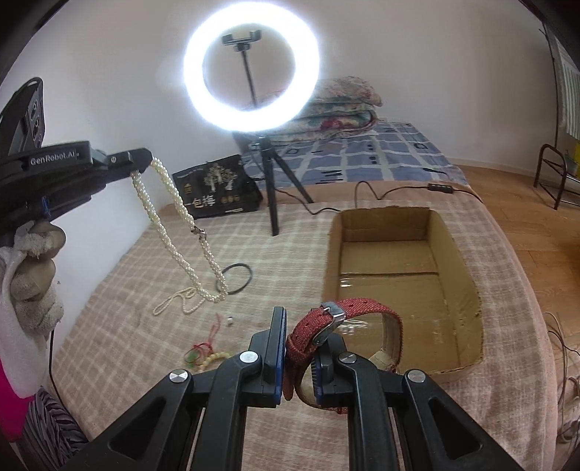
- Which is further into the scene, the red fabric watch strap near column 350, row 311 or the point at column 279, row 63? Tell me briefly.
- The point at column 279, row 63, by depth.
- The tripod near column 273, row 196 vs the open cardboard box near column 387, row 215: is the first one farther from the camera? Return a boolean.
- True
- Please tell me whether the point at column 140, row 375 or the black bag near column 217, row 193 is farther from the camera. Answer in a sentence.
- The black bag near column 217, row 193 is the more distant one.
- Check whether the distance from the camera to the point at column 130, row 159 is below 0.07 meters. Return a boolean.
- False
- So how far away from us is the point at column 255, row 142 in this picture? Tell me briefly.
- About 1.186 meters.
